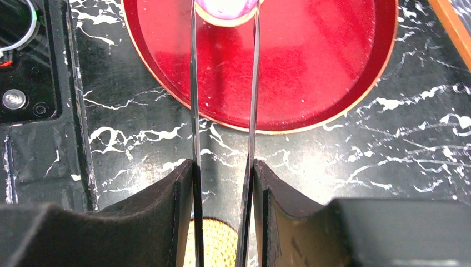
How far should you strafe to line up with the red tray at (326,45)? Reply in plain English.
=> To be in line with the red tray at (326,45), the fingertips should slide 0.117 m right.
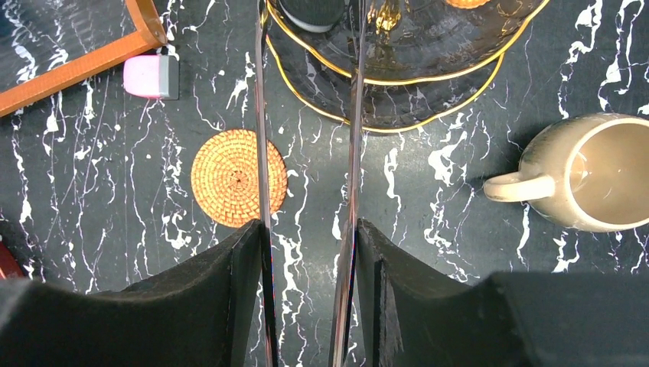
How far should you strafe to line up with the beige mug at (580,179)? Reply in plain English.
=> To be in line with the beige mug at (580,179), the fingertips should slide 0.261 m right.
